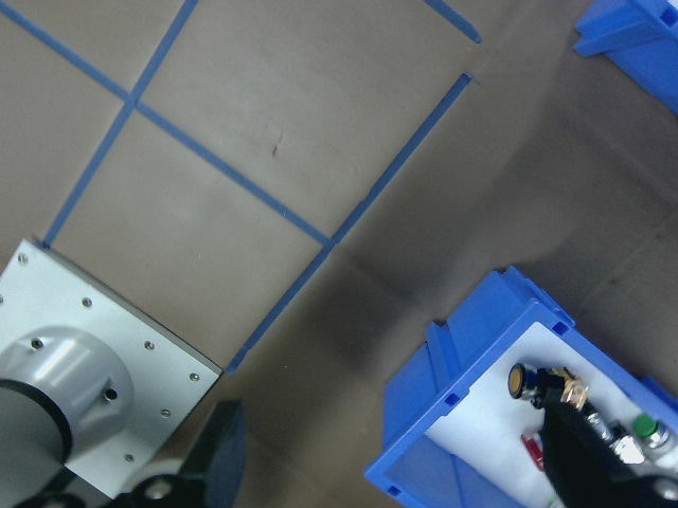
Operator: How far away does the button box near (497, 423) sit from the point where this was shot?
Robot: The camera is 50.9 centimetres from the button box near (497, 423).
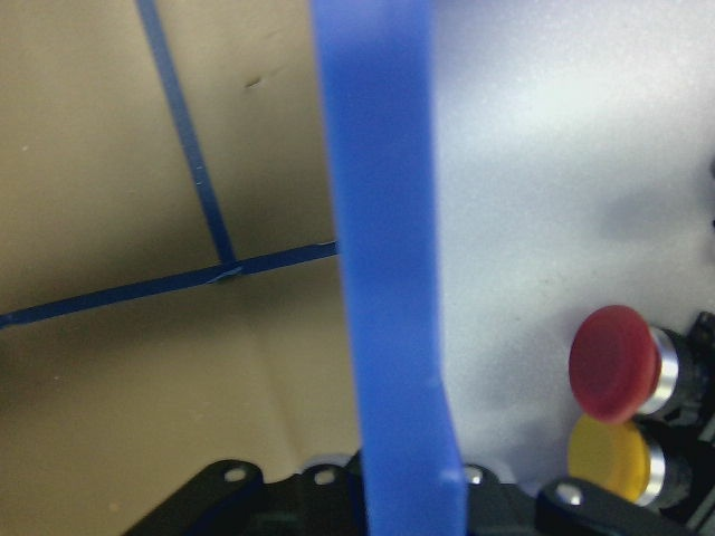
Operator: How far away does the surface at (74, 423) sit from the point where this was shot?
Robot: The camera is 36.6 centimetres from the surface at (74, 423).
